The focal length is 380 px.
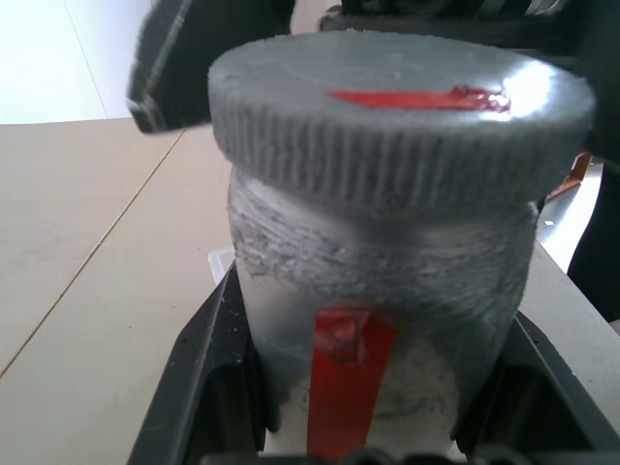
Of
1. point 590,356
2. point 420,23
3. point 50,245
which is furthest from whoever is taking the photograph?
point 50,245

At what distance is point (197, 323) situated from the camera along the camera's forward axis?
6.7cm

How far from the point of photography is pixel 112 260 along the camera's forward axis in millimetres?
330

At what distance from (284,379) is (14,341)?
0.950ft

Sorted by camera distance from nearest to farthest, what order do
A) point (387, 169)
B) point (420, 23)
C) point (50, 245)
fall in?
point (387, 169) → point (420, 23) → point (50, 245)

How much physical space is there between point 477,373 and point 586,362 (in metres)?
0.22

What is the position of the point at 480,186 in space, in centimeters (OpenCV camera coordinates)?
(2.2, -0.6, 5.0)

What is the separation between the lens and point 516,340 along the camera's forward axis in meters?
0.07

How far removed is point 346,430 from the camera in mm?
61

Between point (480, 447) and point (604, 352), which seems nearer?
point (480, 447)

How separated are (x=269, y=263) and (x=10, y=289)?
1.151 feet

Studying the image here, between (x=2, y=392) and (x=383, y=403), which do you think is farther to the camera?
(x=2, y=392)

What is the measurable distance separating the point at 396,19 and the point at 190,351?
0.09 metres

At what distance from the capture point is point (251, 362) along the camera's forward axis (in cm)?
6.2

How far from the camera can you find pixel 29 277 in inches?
12.51

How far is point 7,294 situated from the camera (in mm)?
303

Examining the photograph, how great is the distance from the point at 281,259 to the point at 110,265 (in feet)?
1.04

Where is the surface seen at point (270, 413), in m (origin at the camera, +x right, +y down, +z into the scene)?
(-0.007, 0.032, 0.067)

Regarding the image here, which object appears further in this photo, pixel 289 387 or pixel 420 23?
pixel 420 23

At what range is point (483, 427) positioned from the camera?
0.07m

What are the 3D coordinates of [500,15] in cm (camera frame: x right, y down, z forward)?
(4.1, -4.7, 8.1)

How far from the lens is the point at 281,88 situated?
0.05m

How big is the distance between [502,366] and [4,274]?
39.5 centimetres
